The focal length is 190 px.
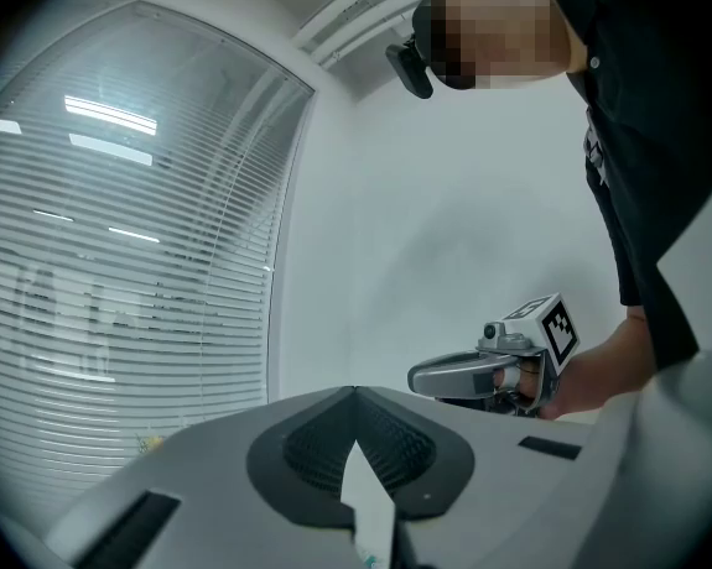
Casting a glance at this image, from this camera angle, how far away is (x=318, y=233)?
0.637 metres

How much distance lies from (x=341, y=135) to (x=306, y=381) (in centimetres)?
107.9

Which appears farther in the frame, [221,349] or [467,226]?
[467,226]

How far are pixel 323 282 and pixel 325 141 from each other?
2.060 feet

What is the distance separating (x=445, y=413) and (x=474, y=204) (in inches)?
22.89

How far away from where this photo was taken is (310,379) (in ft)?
1.758

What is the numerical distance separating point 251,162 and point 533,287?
32.71 inches

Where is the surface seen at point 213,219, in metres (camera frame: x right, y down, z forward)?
(-0.351, -0.164, 0.388)

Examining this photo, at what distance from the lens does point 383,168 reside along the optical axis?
72.4 cm

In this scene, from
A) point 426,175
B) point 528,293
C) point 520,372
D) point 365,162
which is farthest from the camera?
point 365,162

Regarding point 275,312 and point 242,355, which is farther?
point 275,312

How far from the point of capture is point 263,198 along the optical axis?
1.636 feet

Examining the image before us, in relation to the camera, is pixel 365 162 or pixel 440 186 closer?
pixel 440 186

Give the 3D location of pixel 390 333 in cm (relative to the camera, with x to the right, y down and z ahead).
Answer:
(11.0, 15.6, 57.5)

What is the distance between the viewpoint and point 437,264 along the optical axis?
51.6 centimetres

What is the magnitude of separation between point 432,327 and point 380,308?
185mm

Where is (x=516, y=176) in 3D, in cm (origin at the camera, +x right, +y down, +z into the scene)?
(44.7, -31.2, 38.6)

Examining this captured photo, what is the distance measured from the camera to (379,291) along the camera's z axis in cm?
63.0

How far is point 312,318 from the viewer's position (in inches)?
22.74

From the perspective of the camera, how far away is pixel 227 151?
16.21 inches

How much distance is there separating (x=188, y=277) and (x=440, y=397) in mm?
504

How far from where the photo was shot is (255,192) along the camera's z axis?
481 mm

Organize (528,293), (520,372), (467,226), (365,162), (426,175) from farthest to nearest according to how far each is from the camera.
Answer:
(365,162), (426,175), (467,226), (528,293), (520,372)
